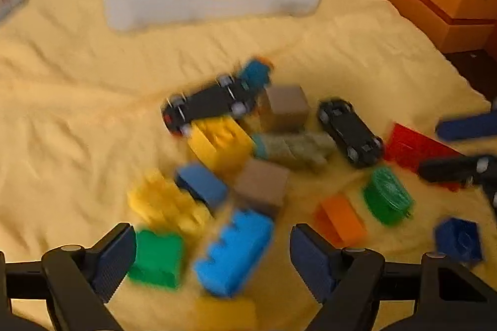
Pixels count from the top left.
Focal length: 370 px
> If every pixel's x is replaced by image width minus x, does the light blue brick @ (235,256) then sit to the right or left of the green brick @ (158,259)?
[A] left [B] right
[A] left
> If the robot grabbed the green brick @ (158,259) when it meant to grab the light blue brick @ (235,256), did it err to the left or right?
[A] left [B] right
[A] left
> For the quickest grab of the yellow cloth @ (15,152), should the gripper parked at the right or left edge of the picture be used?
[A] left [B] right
[A] left
